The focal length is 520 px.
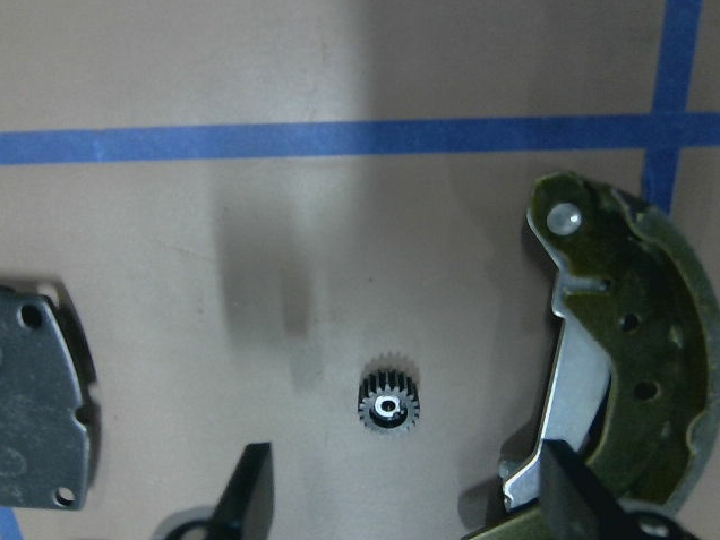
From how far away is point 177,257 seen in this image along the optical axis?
0.170 meters

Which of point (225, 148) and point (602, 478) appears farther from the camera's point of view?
point (602, 478)

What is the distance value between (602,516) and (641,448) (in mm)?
73

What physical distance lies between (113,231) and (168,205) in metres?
0.020

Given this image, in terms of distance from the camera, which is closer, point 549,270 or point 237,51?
point 237,51

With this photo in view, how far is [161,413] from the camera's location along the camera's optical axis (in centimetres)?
19.2

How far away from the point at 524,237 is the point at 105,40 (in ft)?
0.446

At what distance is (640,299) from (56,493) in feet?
0.696

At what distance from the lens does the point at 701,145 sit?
15.4cm

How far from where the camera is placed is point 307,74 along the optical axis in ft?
0.491

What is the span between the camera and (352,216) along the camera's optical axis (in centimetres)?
16.4

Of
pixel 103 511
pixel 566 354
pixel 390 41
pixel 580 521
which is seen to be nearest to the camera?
pixel 580 521

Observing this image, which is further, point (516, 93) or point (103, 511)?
point (103, 511)

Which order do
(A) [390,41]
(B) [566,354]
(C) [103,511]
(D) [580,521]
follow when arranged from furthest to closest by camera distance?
(C) [103,511]
(B) [566,354]
(A) [390,41]
(D) [580,521]

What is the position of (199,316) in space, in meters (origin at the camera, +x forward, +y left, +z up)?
(0.178, 0.054, -0.016)

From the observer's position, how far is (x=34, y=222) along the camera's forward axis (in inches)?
6.57

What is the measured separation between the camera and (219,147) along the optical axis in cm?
15.8

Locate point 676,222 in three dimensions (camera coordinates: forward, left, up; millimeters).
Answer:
(162, -99, 15)

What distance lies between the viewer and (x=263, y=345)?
0.181 meters

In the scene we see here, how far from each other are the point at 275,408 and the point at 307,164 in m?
0.089

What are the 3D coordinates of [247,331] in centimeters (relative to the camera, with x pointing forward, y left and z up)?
(18.0, 3.9, -2.1)

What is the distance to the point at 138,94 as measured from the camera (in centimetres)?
15.3

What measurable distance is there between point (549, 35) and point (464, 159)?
0.040m
